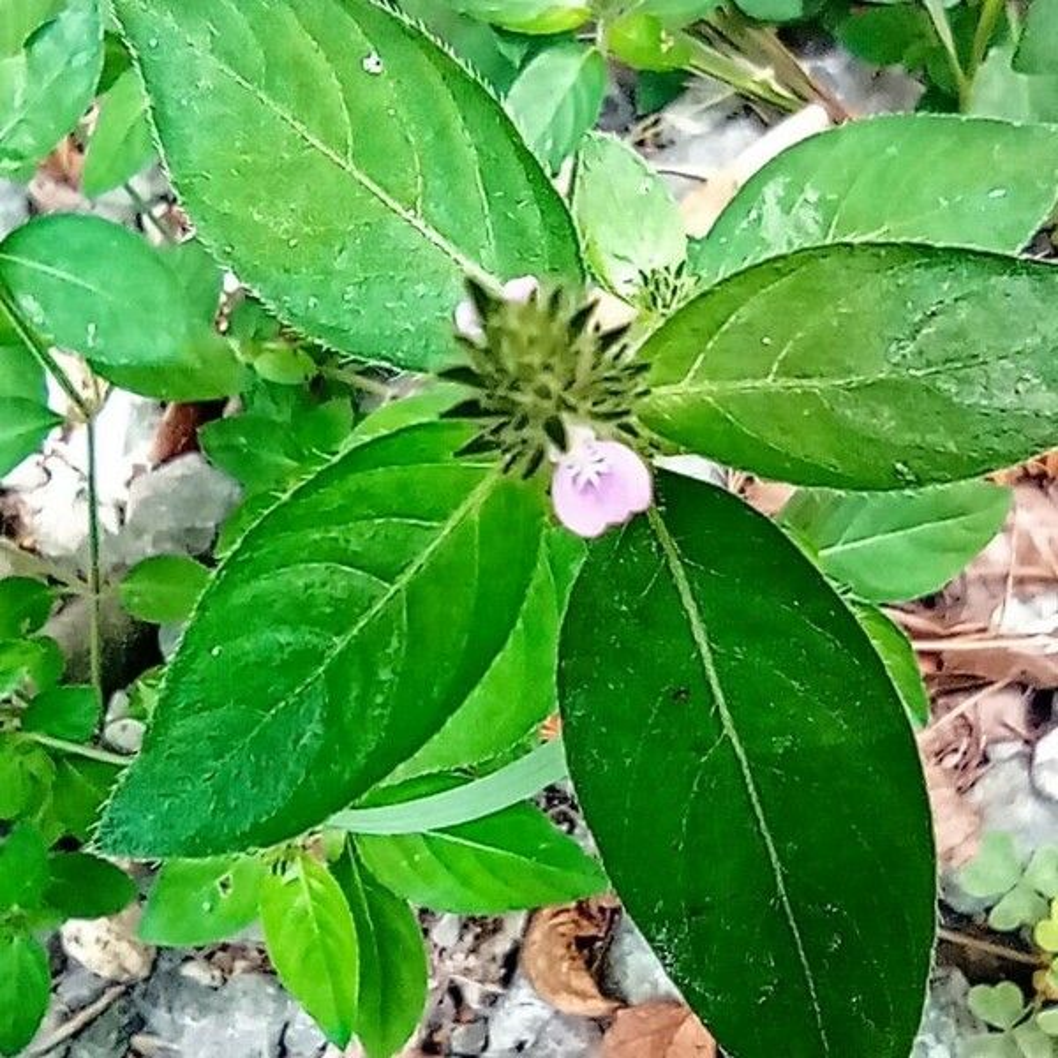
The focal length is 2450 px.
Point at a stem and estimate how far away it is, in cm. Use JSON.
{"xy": [94, 570], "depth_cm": 24.8}
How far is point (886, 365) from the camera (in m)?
0.156
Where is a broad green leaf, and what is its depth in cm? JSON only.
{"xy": [332, 644], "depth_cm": 15.7}
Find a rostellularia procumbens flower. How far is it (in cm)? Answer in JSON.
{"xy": [556, 399], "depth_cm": 16.1}
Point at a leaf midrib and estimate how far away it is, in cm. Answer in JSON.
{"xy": [739, 753], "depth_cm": 16.2}
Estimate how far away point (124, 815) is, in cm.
15.4
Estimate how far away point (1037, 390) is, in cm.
15.4
